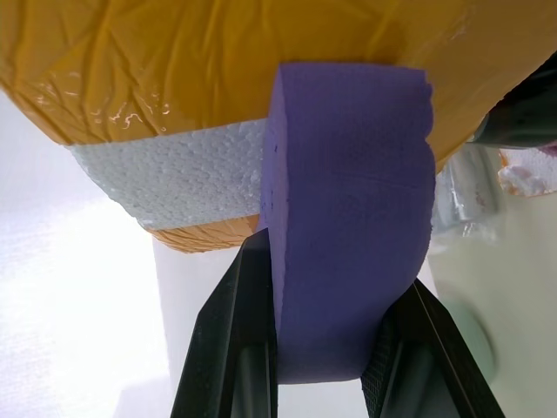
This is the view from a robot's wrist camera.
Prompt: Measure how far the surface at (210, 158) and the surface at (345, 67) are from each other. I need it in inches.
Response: Somewhere around 1.5 in.

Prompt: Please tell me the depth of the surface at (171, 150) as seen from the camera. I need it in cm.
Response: Roughly 7.9 cm.

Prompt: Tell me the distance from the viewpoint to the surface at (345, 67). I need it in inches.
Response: I'd estimate 2.2 in.

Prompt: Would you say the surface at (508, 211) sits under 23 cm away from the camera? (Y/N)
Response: N

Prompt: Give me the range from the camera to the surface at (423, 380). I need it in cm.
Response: The depth is 6.2 cm.

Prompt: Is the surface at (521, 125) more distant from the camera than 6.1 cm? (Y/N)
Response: Y

